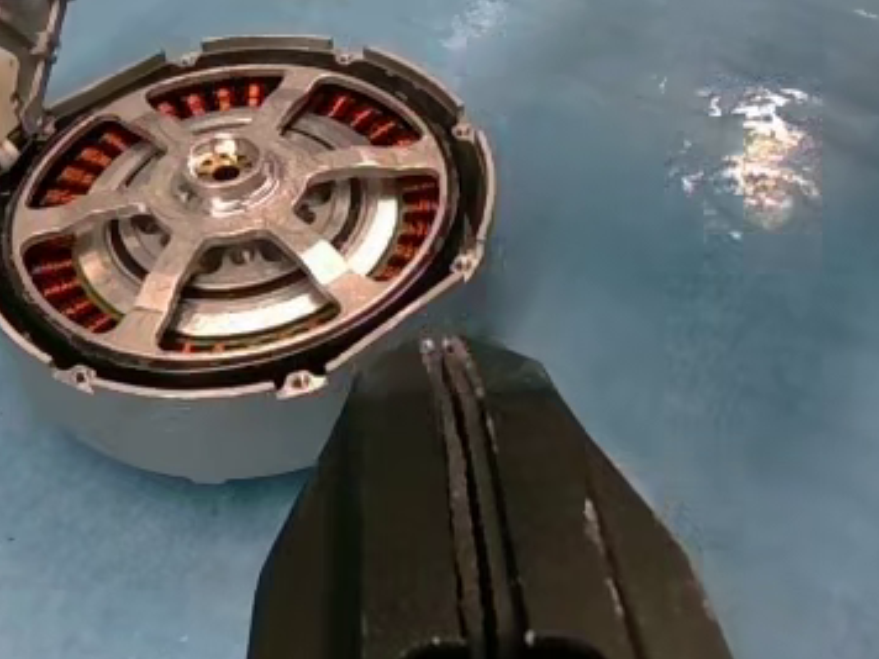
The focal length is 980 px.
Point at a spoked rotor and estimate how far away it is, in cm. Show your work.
Location: (218, 223)
Edge pixels: (8, 252), (455, 175)
Size in the image = √((455 − 8)² + (252 − 175)²) = 454 px
Real size ≈ 7.7 cm
Distance from the camera = focal length × real size / size in the image = 980 × 7.7 / 454 = 16.6 cm
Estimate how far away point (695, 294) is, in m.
0.20
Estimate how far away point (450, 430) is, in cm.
8.0
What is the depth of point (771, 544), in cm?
16.1
